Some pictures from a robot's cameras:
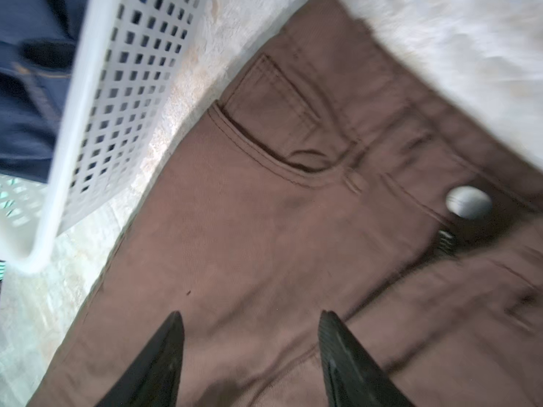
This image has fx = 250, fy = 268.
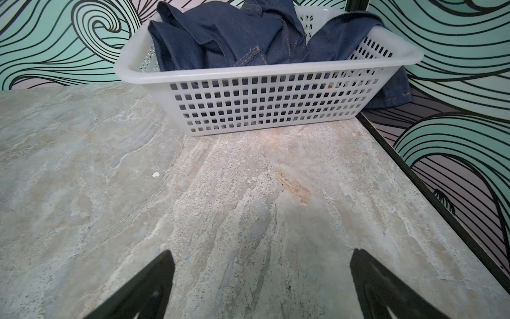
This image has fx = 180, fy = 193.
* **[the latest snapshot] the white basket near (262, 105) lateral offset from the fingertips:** right by 0.3 centimetres
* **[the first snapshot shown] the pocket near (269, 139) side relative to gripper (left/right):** right
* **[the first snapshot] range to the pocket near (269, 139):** 18.2 centimetres
